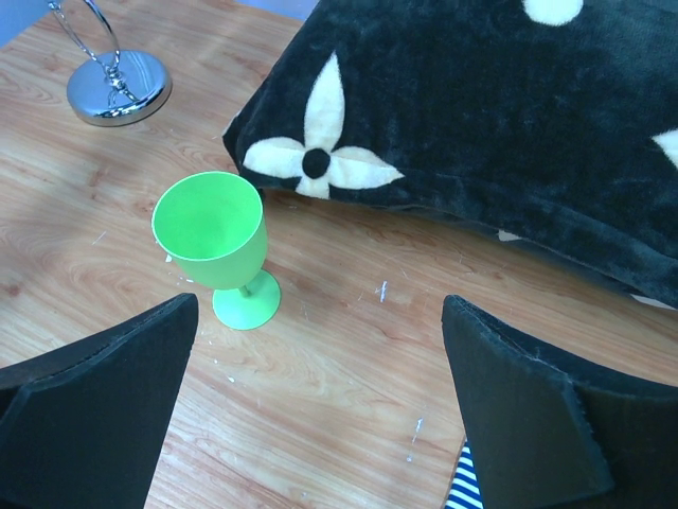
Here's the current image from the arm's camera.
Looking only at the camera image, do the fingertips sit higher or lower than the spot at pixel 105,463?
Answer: Higher
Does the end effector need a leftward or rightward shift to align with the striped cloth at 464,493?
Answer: Right
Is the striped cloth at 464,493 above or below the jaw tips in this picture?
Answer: Below
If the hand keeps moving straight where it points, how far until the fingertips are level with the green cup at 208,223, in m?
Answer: About 0.17 metres
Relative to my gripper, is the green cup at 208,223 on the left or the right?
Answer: Left
